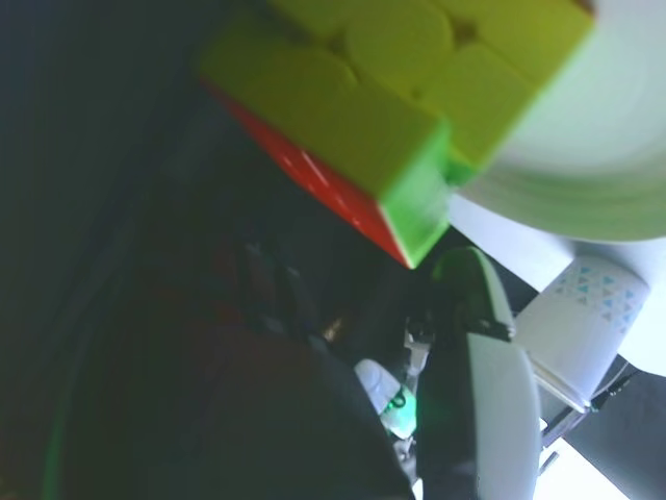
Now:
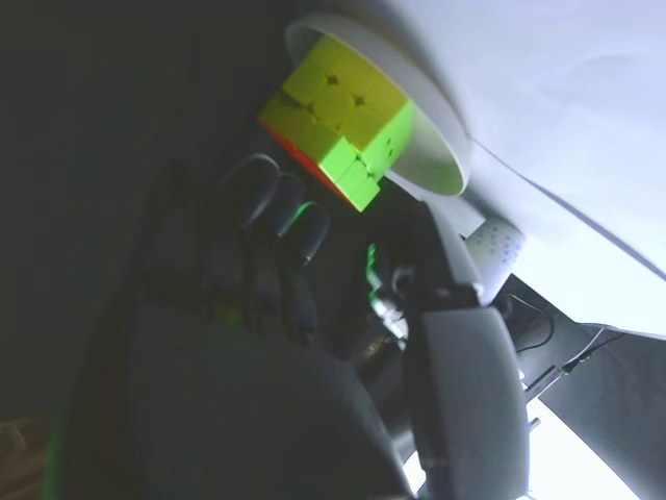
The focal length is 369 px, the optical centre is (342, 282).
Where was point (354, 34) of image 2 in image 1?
out of view
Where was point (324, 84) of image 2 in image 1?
out of view
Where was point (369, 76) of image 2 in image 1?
out of view
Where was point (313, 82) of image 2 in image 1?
out of view
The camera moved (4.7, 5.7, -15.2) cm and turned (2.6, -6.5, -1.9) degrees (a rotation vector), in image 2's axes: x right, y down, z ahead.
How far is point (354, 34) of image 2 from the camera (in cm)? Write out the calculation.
In image 1: out of view, so can't triangulate
Estimated depth ~ 20.9 cm
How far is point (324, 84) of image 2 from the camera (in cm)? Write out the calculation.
In image 1: out of view, so can't triangulate
Estimated depth ~ 27.3 cm
